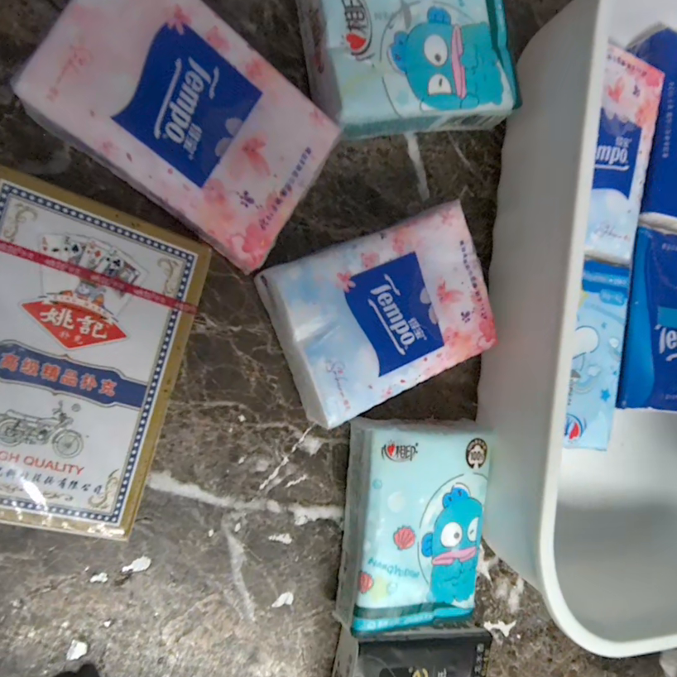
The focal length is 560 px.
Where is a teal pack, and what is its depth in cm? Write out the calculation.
Location: (400, 12)
Edges: (302, 40), (505, 24)
Span in pixels = √((505 − 302)² + (40 − 24)²) = 204 px
Real span ≈ 7.2 cm
Distance = focal length × real span / span in pixels = 560 × 7.2 / 204 = 19.8 cm
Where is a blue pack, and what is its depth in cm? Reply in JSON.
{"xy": [664, 343], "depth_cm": 24.1}
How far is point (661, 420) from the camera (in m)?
0.291
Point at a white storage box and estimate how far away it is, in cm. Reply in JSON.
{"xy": [659, 535], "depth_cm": 28.0}
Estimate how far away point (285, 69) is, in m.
0.195
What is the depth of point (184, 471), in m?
0.192
